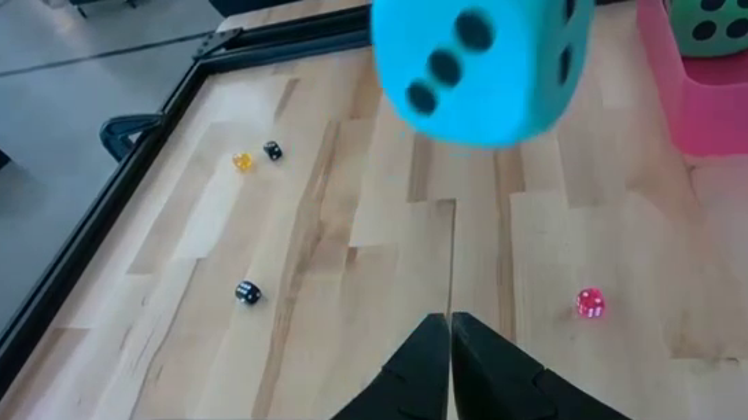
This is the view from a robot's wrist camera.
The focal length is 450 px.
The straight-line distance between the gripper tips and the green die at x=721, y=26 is 17 inches.
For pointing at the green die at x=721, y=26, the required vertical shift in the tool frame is up.
